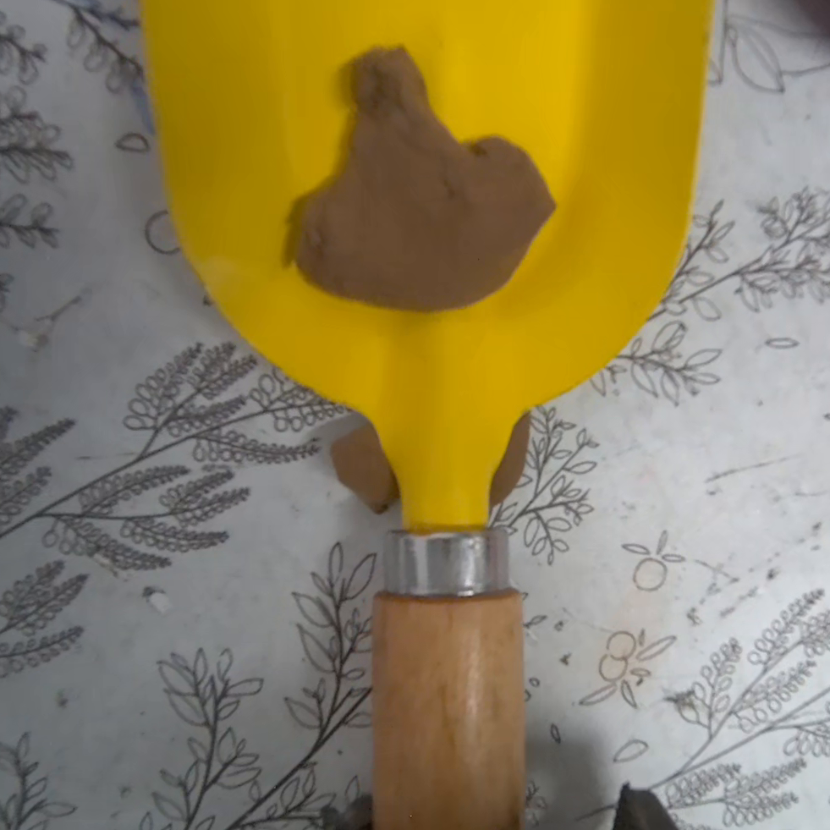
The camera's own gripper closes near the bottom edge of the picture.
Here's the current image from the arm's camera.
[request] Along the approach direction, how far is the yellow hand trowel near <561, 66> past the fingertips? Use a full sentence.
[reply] Along the gripper's pointing direction, the yellow hand trowel near <561, 66> lies ahead of the fingertips by 36 mm.
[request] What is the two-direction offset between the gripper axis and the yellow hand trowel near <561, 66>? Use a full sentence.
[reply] Aligning the claw with the yellow hand trowel near <561, 66> in the gripper's own frame takes 9 mm right and 102 mm up.
